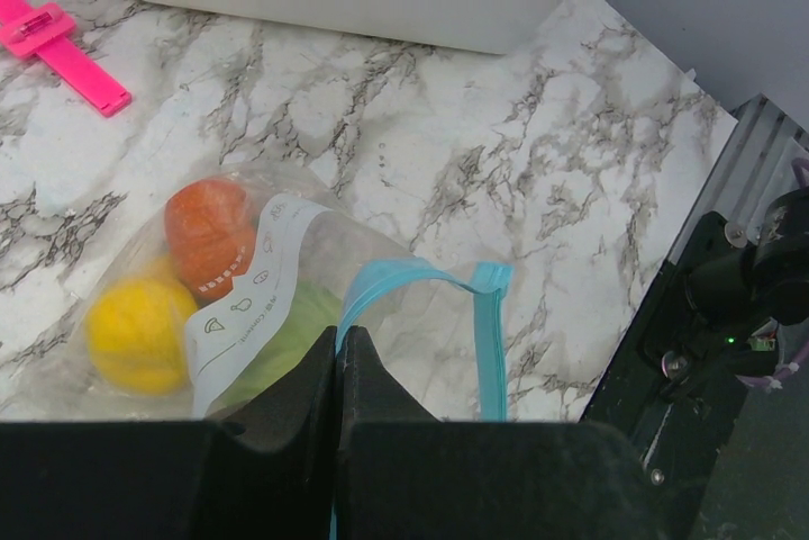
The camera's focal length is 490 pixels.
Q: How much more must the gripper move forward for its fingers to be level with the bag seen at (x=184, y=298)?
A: 77 millimeters.
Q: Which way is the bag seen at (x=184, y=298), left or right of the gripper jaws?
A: Left.
